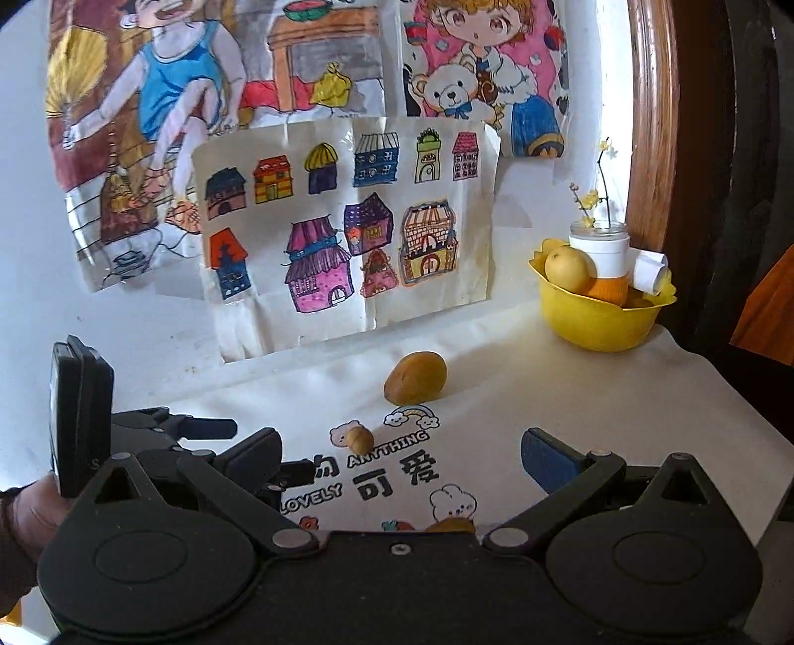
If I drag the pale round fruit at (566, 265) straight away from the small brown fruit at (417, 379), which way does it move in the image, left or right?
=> Right
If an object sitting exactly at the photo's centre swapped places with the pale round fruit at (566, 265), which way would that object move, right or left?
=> Right
